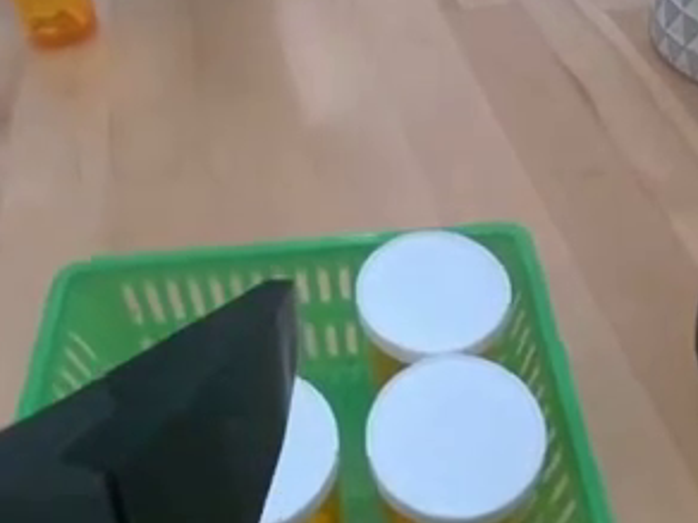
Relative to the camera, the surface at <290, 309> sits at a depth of 9.9 centimetres.
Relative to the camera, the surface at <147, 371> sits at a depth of 7.8 centimetres.
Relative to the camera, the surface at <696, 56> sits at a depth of 37.1 centimetres.
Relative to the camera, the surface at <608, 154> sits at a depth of 35.3 centimetres.
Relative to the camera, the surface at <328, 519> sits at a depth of 19.8 centimetres.
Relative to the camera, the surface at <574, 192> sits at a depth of 33.8 centimetres.
